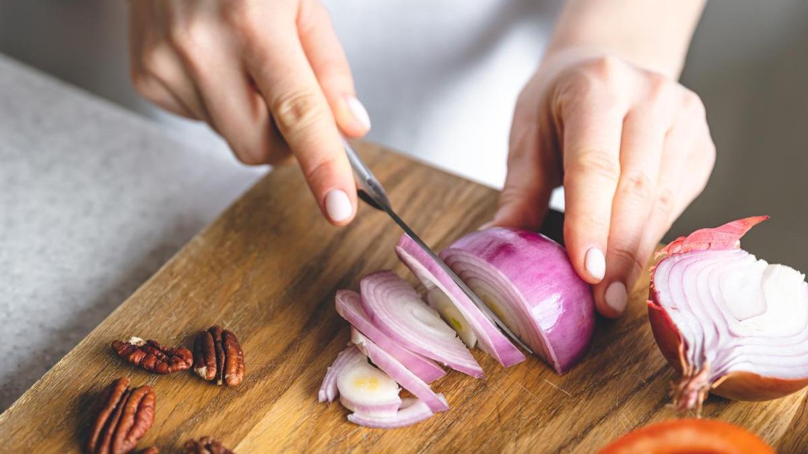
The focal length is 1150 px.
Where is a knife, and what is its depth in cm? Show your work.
Location: (383, 204)
Edges: (343, 138), (532, 353)
Apparent span = √((532 − 343)² + (353 − 138)²) = 286 px
Physical span ≈ 12.2 cm
Distance = focal length × physical span / apparent span = 1150 × 12.2 / 286 = 49.1 cm
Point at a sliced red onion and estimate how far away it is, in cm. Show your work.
Location: (529, 289)
Edges: (469, 234), (587, 344)
Apparent span = √((587 − 469)² + (344 − 234)²) = 161 px
Physical span ≈ 6.2 cm
Distance = focal length × physical span / apparent span = 1150 × 6.2 / 161 = 44.3 cm
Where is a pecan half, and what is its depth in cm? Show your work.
Location: (153, 356)
Edges: (112, 346), (192, 362)
Apparent span = √((192 − 112)² + (362 − 346)²) = 82 px
Physical span ≈ 3.1 cm
Distance = focal length × physical span / apparent span = 1150 × 3.1 / 82 = 43.5 cm
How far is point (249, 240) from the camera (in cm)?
50.0
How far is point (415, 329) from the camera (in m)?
0.440
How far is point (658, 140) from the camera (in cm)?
48.1
